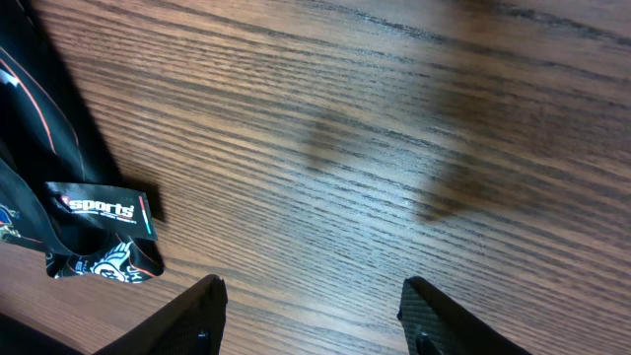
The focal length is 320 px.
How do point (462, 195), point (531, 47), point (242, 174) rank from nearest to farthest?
1. point (531, 47)
2. point (462, 195)
3. point (242, 174)

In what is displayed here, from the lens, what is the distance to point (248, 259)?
0.150 m

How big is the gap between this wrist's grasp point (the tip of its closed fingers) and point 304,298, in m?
0.060

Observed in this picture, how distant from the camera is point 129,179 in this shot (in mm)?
152

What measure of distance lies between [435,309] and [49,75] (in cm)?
16.1

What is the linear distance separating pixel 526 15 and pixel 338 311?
12.9 centimetres

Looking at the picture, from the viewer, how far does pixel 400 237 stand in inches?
4.53

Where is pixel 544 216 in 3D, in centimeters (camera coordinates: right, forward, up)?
(6.9, 9.4, -1.2)

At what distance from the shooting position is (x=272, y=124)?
0.111 m

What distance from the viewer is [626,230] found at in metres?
0.089

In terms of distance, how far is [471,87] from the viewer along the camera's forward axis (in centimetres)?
8.5

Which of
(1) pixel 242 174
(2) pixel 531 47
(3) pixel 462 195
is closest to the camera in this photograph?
(2) pixel 531 47

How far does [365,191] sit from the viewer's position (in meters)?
0.111

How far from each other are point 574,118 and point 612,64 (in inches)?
0.53

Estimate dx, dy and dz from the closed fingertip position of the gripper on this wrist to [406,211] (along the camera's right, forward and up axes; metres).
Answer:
(0.032, 0.014, 0.023)

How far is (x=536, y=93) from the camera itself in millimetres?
80

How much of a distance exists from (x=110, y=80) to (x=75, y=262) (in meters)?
0.113

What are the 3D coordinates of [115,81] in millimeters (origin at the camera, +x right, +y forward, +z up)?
(-78, 126, 38)

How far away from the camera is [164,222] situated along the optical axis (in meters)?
0.159

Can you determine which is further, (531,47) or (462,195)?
(462,195)

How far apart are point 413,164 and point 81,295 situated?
264 millimetres

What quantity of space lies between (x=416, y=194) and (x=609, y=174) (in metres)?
0.050

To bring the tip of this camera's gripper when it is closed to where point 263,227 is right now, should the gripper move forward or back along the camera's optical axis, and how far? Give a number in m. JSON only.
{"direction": "forward", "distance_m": 0.042}

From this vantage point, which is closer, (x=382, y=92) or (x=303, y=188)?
(x=382, y=92)

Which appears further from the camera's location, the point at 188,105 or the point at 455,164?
the point at 188,105

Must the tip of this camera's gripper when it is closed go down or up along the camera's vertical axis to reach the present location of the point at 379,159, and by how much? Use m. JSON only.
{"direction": "up", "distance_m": 0.040}

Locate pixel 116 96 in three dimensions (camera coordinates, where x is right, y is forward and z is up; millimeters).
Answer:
(-80, 130, 33)
